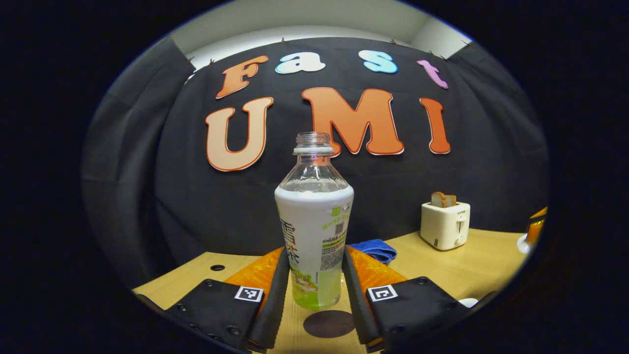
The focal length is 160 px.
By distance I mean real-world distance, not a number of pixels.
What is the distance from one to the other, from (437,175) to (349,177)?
39.1cm

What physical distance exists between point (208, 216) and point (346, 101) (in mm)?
685

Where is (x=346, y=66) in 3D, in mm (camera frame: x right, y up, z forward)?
(140, 564, 502)

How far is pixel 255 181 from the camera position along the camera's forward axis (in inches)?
18.70

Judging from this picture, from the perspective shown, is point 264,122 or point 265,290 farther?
point 264,122

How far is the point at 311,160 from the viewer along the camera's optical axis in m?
0.10

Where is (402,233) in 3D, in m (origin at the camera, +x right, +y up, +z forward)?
(0.363, -0.247, 0.537)

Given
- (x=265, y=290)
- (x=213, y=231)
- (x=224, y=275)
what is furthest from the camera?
(x=213, y=231)

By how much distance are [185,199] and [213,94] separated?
1.812ft

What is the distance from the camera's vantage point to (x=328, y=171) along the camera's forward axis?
9.8 centimetres

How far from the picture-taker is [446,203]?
15.26 inches

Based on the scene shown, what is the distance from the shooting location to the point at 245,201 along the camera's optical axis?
47.6cm

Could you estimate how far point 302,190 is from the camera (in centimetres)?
8.7

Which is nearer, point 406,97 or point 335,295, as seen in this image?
point 335,295

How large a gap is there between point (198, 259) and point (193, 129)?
23.74 inches

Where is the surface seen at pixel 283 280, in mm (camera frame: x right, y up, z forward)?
(-21, -80, 88)

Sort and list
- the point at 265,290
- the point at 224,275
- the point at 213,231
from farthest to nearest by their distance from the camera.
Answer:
1. the point at 213,231
2. the point at 224,275
3. the point at 265,290

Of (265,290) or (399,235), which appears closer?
(265,290)

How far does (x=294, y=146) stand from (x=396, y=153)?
0.35m

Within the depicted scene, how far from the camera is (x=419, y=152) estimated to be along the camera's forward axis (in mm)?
509

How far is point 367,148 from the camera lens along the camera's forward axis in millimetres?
484

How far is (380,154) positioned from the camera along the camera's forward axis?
1.598ft

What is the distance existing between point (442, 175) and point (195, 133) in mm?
1049
